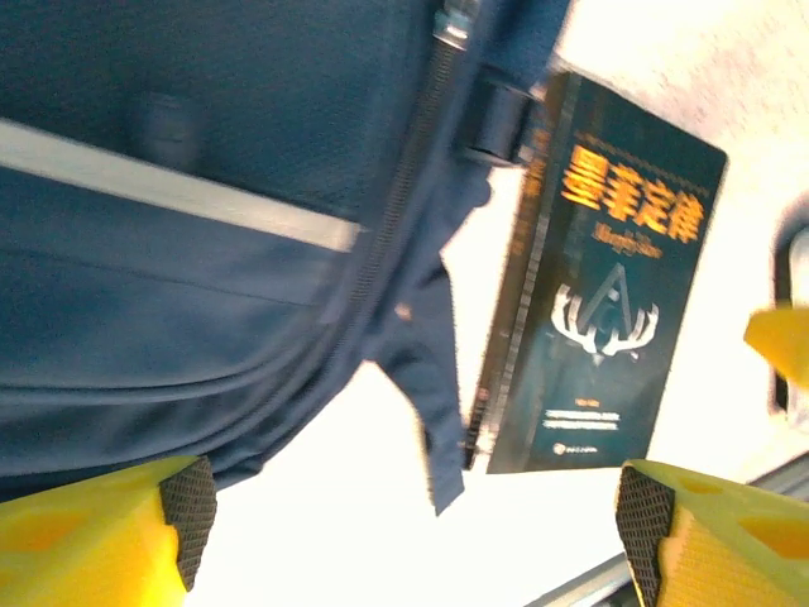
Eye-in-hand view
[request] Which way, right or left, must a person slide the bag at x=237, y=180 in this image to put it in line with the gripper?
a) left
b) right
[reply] b) right
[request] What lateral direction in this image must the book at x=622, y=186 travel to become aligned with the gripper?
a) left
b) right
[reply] a) left
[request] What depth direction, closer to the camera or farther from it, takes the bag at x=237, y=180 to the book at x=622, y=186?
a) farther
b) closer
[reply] a) farther
